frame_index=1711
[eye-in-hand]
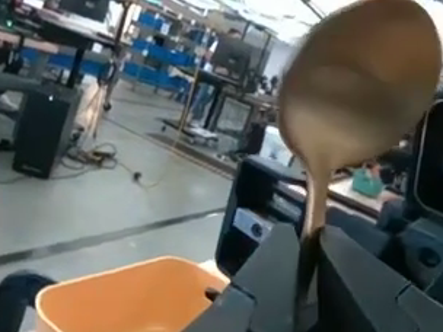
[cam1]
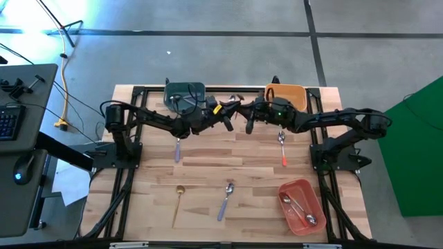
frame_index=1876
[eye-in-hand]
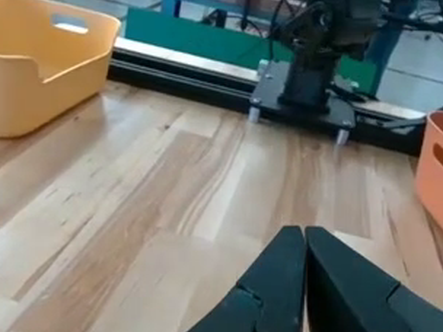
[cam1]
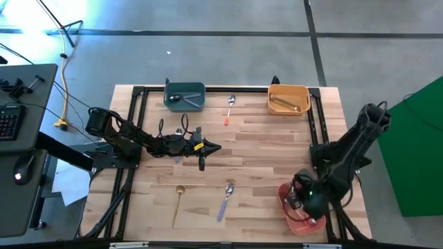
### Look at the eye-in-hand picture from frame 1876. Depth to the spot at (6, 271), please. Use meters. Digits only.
0.29

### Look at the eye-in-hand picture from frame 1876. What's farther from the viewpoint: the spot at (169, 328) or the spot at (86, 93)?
spot at (86, 93)

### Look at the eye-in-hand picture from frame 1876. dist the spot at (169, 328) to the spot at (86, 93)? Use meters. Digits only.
0.31

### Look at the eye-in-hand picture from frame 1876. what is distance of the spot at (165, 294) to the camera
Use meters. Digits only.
0.29

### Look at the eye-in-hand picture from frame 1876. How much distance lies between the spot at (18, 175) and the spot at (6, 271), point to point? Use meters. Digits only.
0.11

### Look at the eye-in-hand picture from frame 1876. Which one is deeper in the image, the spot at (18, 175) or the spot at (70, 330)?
spot at (18, 175)

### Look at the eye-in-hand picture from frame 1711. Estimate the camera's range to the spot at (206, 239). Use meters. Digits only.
3.24

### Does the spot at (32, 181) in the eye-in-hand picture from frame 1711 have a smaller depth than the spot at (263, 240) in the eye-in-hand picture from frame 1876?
no

